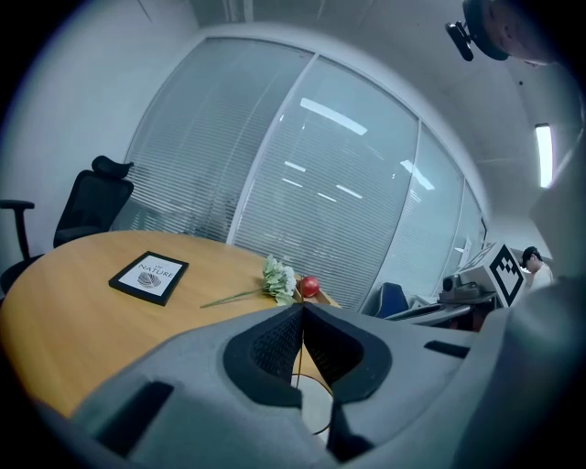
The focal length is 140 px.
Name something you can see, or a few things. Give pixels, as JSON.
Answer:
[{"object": "thin gold spoon", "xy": [299, 364]}]

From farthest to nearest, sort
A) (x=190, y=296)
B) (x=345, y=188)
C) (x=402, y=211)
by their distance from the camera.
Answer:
(x=402, y=211)
(x=345, y=188)
(x=190, y=296)

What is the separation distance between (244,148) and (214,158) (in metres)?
0.191

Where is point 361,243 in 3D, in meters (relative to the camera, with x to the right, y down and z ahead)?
(0.450, 0.058, 0.901)

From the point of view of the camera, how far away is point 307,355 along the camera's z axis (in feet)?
0.813

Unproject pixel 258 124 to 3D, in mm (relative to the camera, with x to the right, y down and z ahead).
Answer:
(-227, -676, 697)

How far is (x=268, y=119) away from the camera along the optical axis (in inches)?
27.51

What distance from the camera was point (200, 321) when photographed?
229 mm

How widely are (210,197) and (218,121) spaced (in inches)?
19.55

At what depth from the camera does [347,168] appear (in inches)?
31.79

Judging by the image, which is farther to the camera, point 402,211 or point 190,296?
point 402,211

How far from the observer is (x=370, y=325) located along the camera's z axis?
6.3cm

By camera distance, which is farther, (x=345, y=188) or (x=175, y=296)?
(x=345, y=188)

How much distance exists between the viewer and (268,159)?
2.432ft

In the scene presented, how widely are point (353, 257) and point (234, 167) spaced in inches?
37.70

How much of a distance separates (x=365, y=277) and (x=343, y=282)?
0.185m

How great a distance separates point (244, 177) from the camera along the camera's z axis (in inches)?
29.12

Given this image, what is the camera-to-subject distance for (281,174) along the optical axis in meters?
0.766
